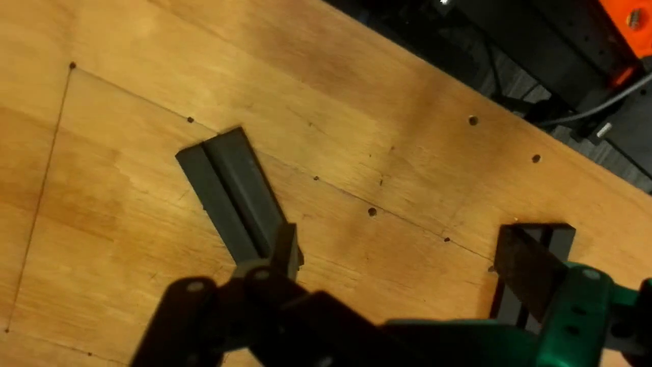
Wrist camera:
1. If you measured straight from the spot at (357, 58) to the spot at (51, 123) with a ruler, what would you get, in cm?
Approximately 27.9 cm
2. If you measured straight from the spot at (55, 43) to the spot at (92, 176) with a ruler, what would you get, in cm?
Approximately 11.7 cm
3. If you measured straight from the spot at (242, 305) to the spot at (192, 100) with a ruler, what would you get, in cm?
Approximately 26.7 cm
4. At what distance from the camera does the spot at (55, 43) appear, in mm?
Approximately 312 mm
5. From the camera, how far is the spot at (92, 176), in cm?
Approximately 35.3 cm
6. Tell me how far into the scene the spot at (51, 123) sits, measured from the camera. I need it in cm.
Approximately 33.4 cm
